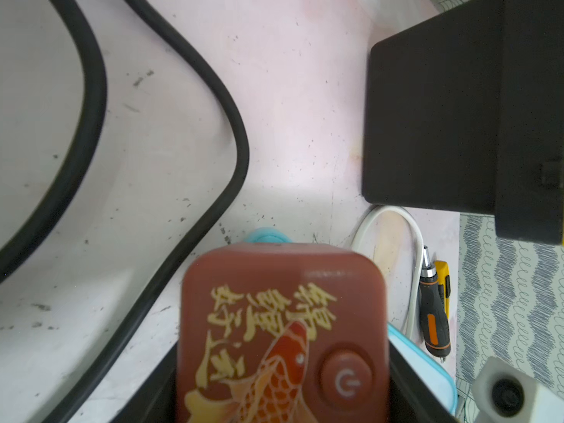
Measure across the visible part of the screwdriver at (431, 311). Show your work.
True size ≈ 15.1 cm
Endpoints: (423, 246), (438, 357)
Size in the image = √((438 − 423)² + (357 − 246)²) = 112 px
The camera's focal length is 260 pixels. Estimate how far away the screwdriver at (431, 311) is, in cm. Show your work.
Distance = focal length × true size / size in the image = 260 × 15.1 / 112 = 35.1 cm
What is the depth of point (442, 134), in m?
0.19
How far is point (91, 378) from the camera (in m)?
0.10
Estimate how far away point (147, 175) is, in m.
0.12
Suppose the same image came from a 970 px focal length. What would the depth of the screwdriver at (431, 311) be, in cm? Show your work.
Distance = focal length × true size / size in the image = 970 × 15.1 / 112 = 130.8 cm
